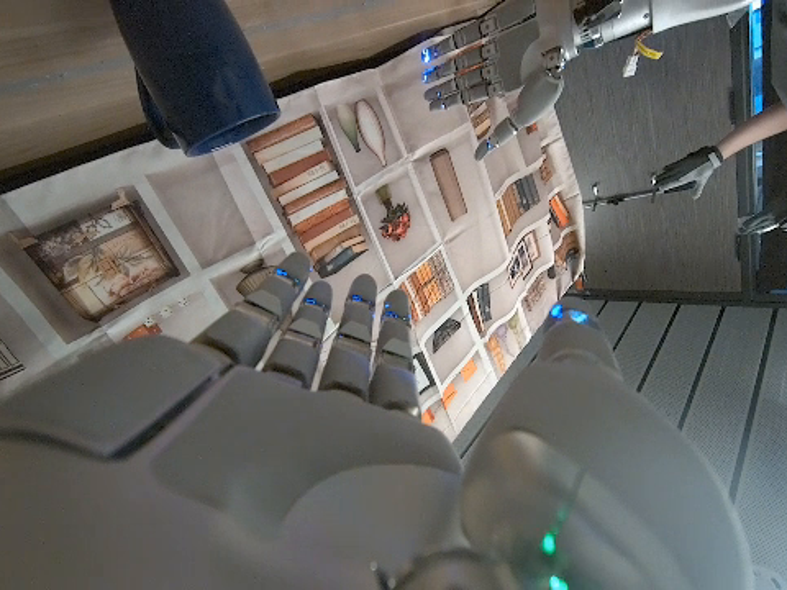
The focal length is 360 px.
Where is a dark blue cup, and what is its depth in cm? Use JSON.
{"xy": [209, 104], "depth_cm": 25.9}
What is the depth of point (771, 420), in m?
1.412
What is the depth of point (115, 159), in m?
0.501
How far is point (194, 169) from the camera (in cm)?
55.9
